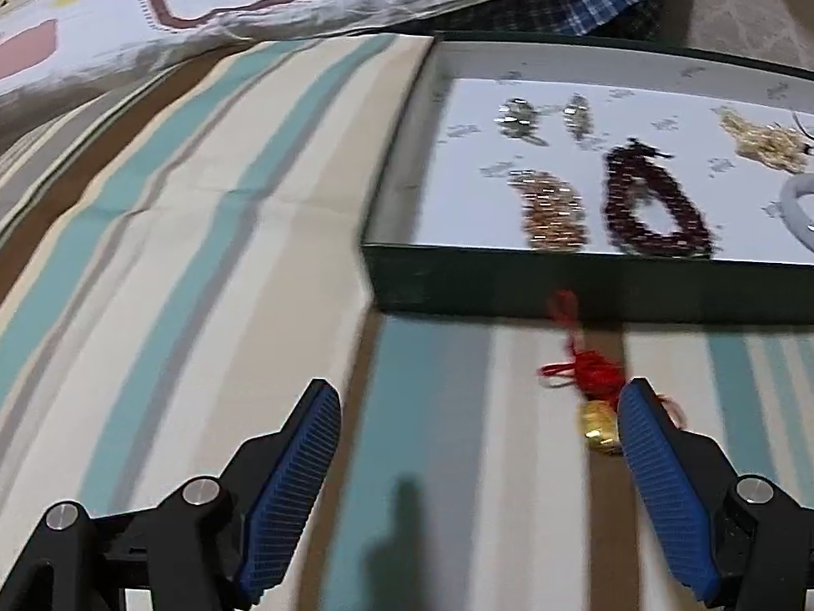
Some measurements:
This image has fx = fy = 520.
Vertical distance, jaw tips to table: 3.6 cm
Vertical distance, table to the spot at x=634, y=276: 2.8 cm
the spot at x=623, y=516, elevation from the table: 0.0 cm
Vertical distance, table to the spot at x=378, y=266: 2.6 cm
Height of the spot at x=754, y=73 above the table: 2.5 cm
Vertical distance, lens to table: 15.3 cm
